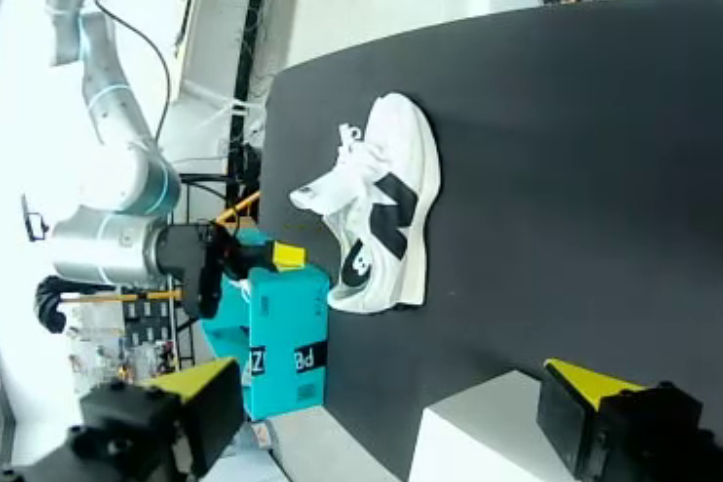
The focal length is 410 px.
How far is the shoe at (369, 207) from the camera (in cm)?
50.1
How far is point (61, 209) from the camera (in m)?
2.496
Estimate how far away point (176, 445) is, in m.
0.071
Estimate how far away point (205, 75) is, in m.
3.137
